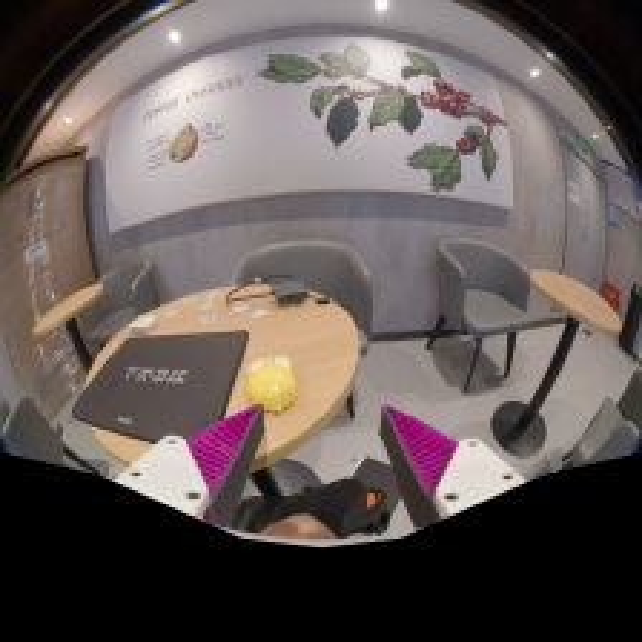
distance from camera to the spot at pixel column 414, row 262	1.52 metres.
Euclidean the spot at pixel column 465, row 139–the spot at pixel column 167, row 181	1.90 metres.
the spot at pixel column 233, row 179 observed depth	1.21 metres.
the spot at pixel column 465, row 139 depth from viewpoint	1.04 metres.
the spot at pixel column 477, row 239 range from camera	1.42 metres.
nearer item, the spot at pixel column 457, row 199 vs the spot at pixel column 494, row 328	The spot at pixel column 494, row 328.
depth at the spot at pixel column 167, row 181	1.17 metres.
